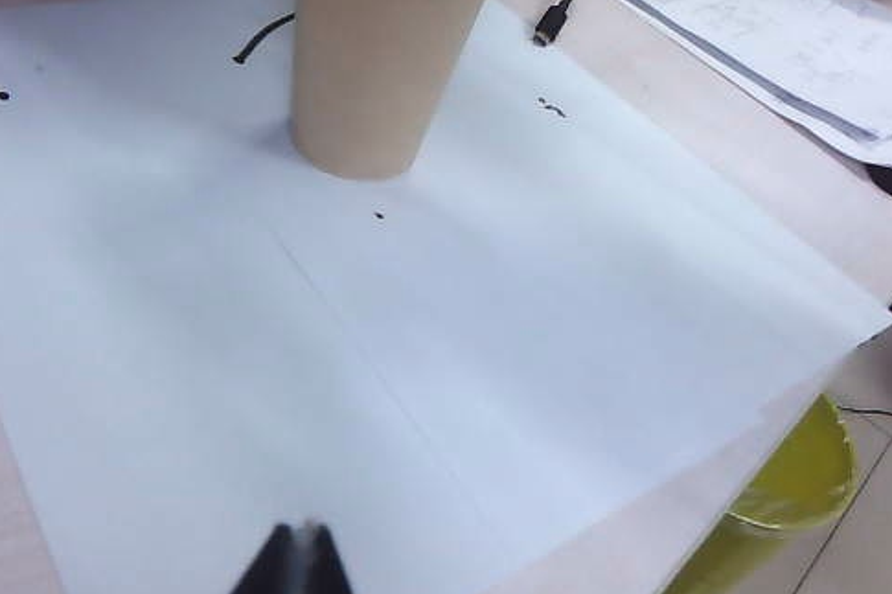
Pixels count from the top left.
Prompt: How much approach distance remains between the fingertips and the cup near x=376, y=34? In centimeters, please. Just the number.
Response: 20.2

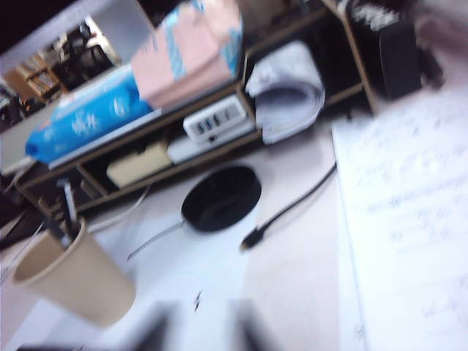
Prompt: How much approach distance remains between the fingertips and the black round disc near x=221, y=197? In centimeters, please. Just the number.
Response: 26.9

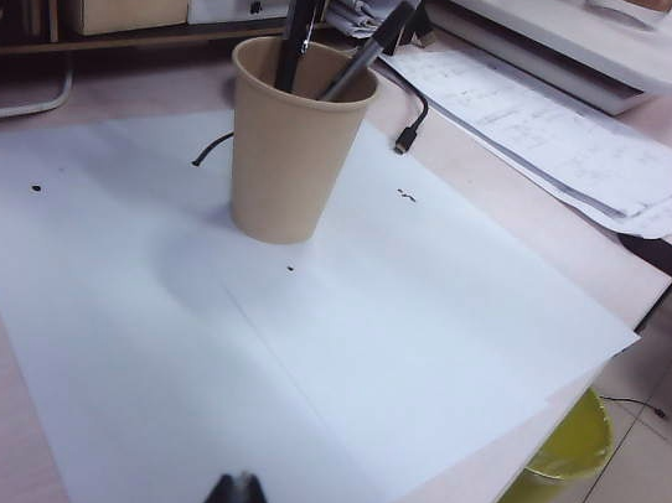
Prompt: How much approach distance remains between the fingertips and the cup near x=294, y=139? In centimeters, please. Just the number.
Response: 20.0

